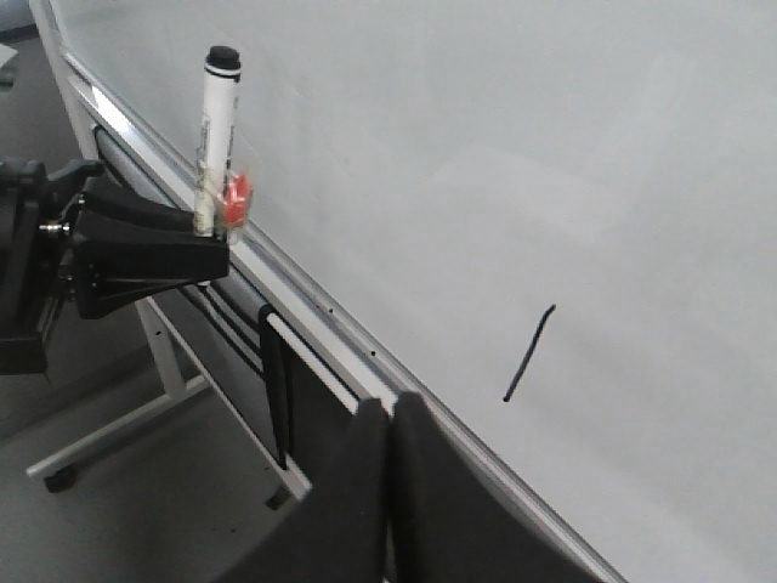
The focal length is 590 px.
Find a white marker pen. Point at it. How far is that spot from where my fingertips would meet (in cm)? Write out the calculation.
Where the fingertips would meet: at (396, 440), depth: about 11.7 cm
White marker pen: at (222, 63), depth: about 25.6 cm
Ahead = object depth - fingertip depth = 25.6 - 11.7 = 13.9 cm
Right of the fingertips: about -7.3 cm
Down from the fingertips: about -12.4 cm
Total distance = sqrt(ahead^2 + right^2 + down^2) = sqrt(13.9^2 + (-7.3)^2 + (-12.4)^2) = 20.0 cm
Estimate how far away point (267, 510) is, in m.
1.23
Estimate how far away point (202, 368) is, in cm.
87.6
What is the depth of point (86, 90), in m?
0.70
